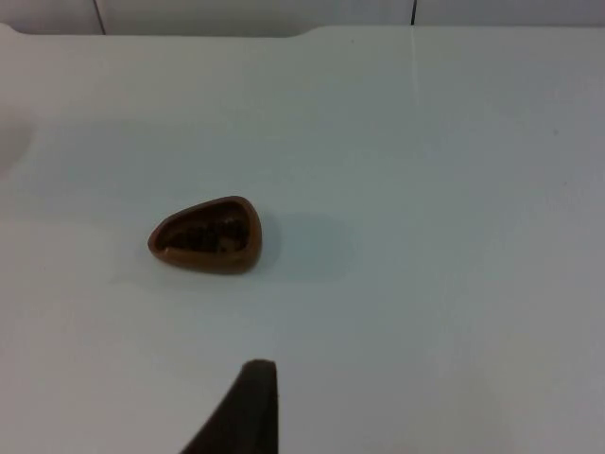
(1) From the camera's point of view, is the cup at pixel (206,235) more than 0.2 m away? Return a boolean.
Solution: True
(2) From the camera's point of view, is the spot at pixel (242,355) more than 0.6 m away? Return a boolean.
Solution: False
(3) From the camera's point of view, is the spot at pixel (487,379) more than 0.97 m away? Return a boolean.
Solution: False
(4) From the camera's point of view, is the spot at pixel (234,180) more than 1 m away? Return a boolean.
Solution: False
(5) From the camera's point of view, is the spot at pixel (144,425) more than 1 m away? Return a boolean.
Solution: False
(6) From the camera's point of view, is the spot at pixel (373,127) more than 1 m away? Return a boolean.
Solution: False
